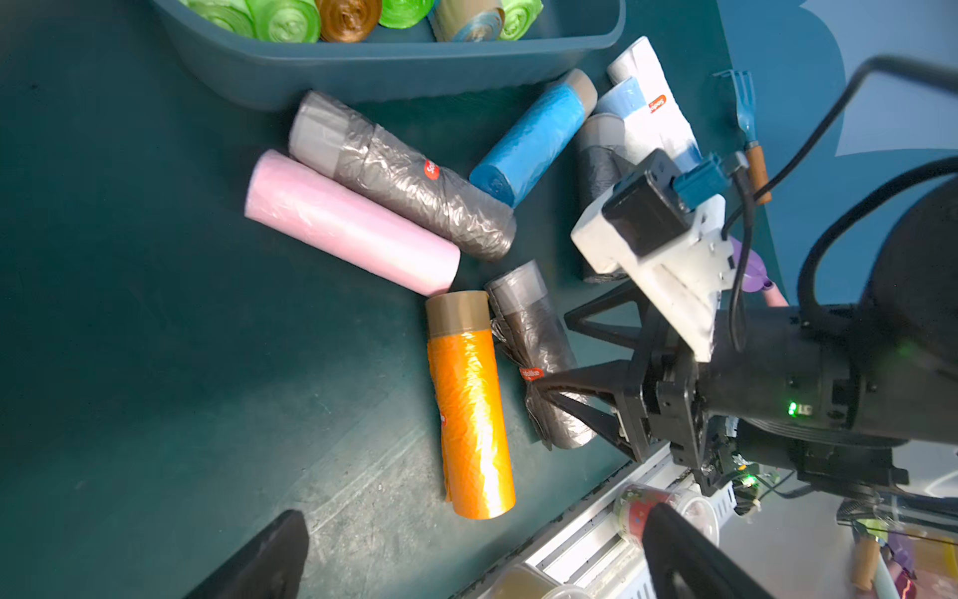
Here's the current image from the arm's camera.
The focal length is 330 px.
[request] Viewing this photo upside down, on which side of the bright green roll located at <284, 19> does the blue roll located at <514, 165> appear: left or right?
[reply] left
[request] Once the image is turned upside down by a half-turn rotation, is the grey roll located at <341, 144> on the left or right of the blue roll located at <514, 165>?
[reply] right
[request] Is the bright green roll located at <284, 19> lost if only the left half of the frame is kept?
[reply] no
